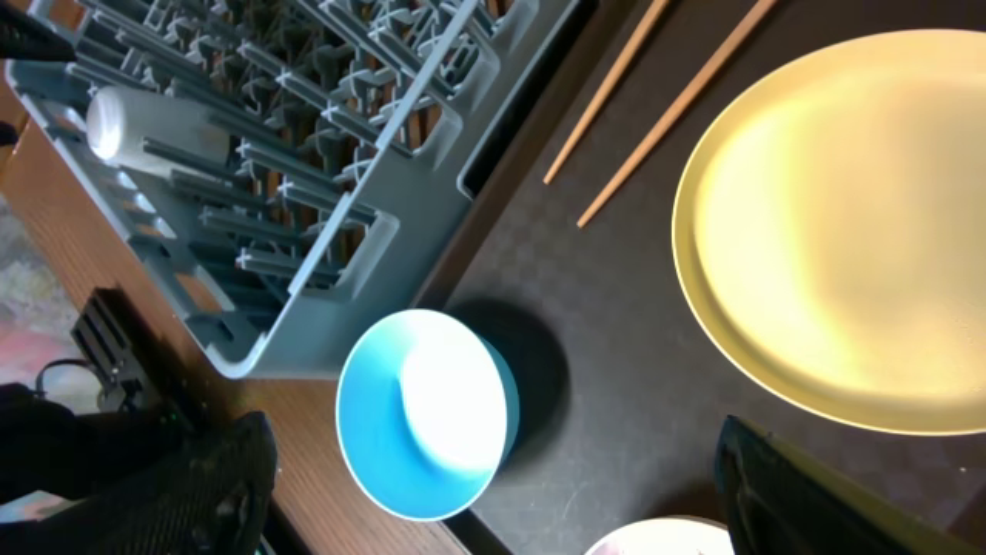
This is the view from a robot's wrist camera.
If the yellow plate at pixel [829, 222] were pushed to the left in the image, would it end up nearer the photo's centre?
yes

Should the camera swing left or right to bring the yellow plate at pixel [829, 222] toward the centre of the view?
right

